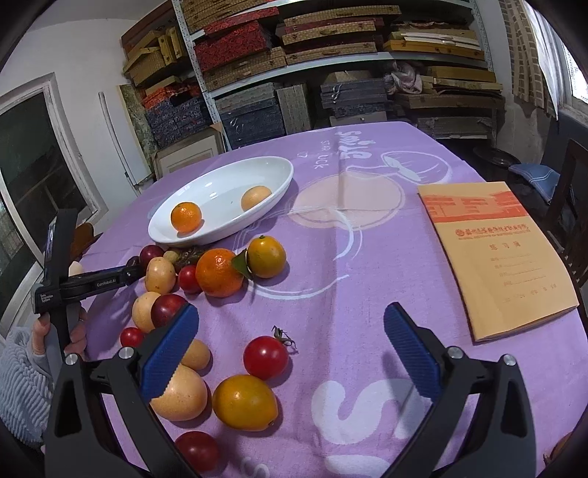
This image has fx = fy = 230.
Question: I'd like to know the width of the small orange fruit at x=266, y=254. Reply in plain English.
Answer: Width-wise, the small orange fruit at x=266, y=254 comes in at 3.5 cm.

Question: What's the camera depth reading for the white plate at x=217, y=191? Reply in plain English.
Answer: The camera's distance to the white plate at x=217, y=191 comes out to 41.8 cm.

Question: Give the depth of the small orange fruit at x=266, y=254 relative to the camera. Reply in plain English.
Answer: From where the picture was taken, the small orange fruit at x=266, y=254 is about 19.7 cm away.

